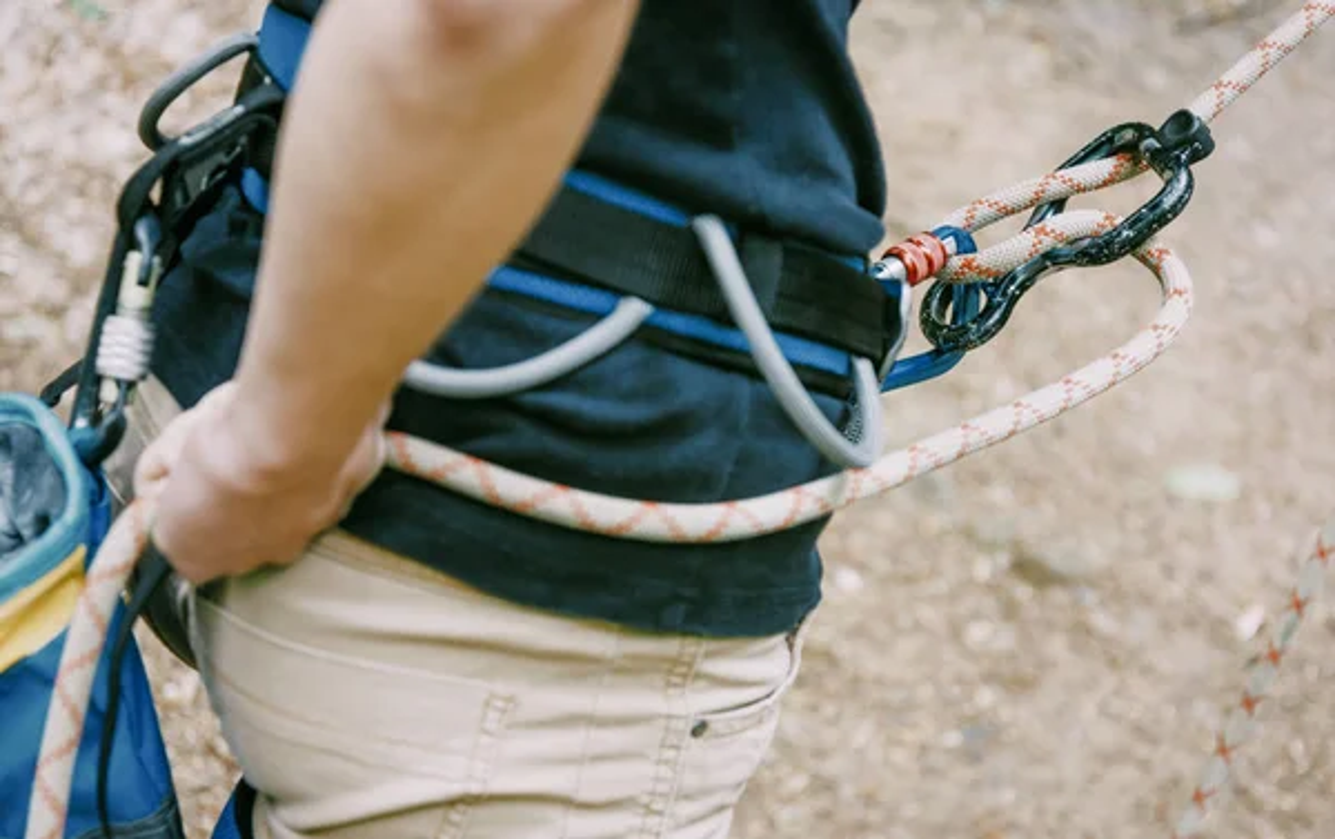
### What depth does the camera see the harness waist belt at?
About 31.8 inches from the camera.

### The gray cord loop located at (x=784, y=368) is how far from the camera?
It's about 31.8 inches away.

